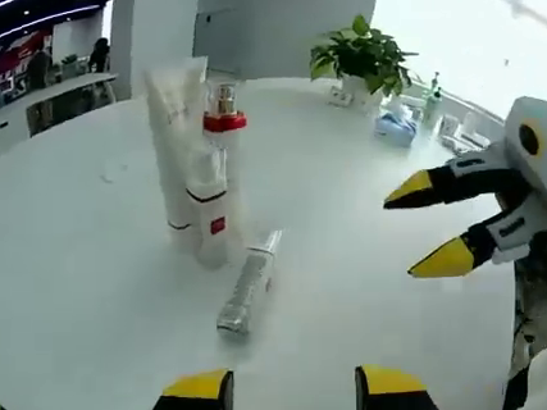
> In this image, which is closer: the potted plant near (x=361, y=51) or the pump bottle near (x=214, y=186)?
The pump bottle, it seems.
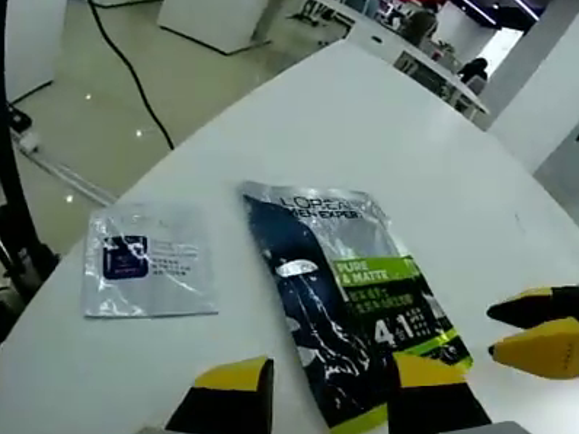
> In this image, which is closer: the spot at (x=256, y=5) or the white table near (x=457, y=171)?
The white table near (x=457, y=171), it seems.
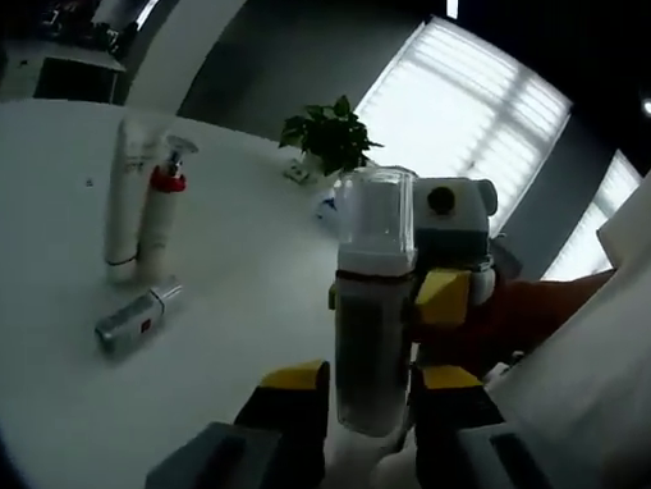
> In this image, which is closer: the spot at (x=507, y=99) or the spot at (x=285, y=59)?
The spot at (x=507, y=99), it seems.
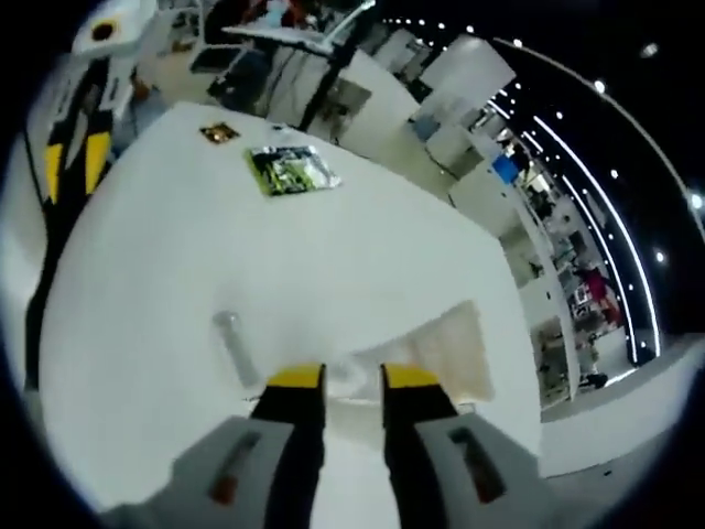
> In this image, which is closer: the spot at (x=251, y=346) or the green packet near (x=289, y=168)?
The spot at (x=251, y=346), it seems.
